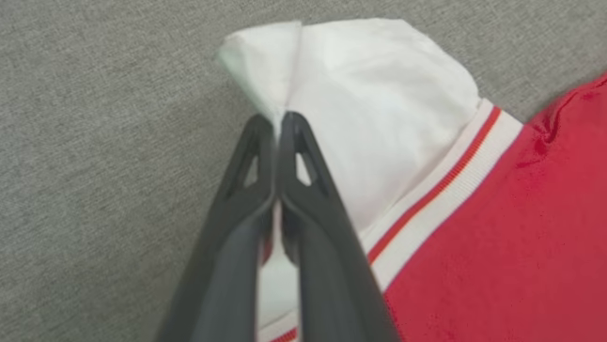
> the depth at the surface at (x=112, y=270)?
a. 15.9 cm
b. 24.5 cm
a
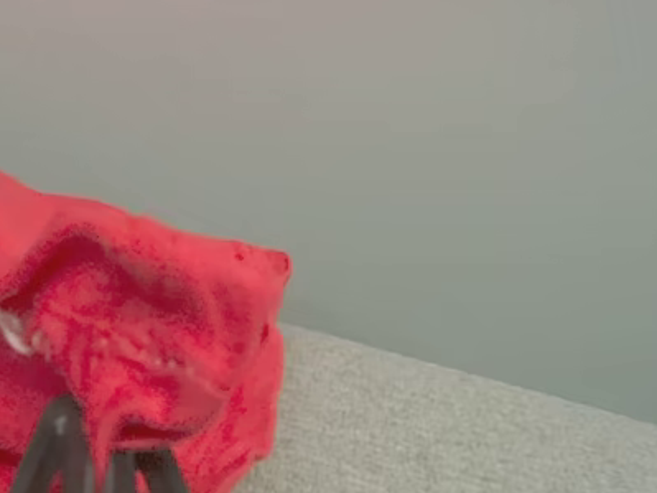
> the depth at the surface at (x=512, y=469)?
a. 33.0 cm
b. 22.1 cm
b
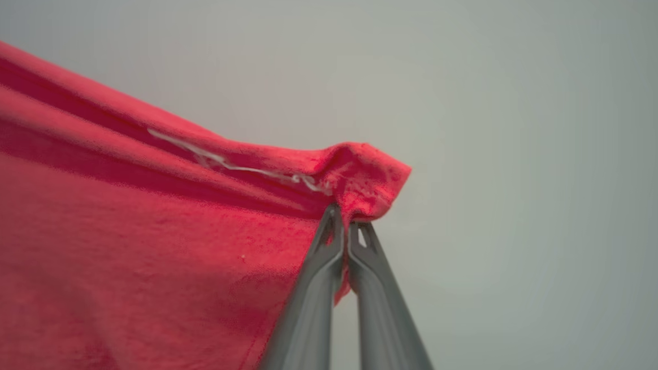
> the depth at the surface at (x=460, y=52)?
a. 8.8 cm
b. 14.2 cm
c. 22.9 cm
c
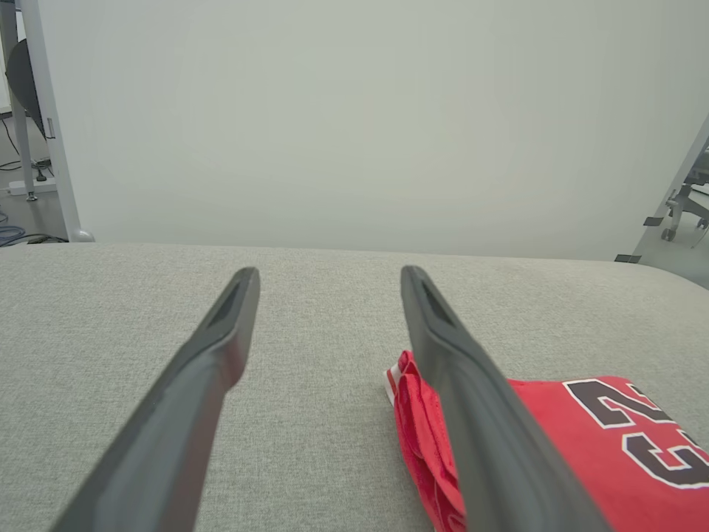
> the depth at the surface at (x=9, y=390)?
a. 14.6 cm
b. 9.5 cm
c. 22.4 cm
c
